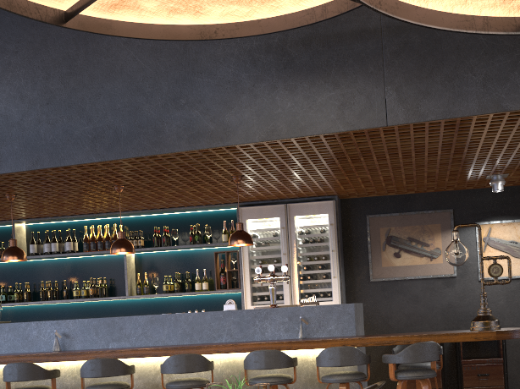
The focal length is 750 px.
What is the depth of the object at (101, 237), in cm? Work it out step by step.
Edges: (99, 224), (101, 251)
Real size ≈ 33.5 cm
Size in the image = √((101 - 99)² + (251 - 224)²) = 27 px
Distance from the camera = focal length × real size / size in the image = 750 × 33.5 / 27 = 930.6 cm
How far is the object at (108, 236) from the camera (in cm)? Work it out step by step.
Edges: (110, 224), (110, 253)
Real size ≈ 36.5 cm
Size in the image = 253 - 224 = 29 px
Distance from the camera = focal length × real size / size in the image = 750 × 36.5 / 29 = 944.0 cm
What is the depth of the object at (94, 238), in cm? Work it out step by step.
Edges: (93, 224), (94, 252)
Real size ≈ 34.0 cm
Size in the image = √((94 - 93)² + (252 - 224)²) = 28 px
Distance from the camera = focal length × real size / size in the image = 750 × 34.0 / 28 = 910.7 cm
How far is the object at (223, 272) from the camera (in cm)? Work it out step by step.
Edges: (221, 259), (224, 289)
Real size ≈ 36.9 cm
Size in the image = √((224 - 221)² + (289 - 259)²) = 30 px
Distance from the camera = focal length × real size / size in the image = 750 × 36.9 / 30 = 922.5 cm
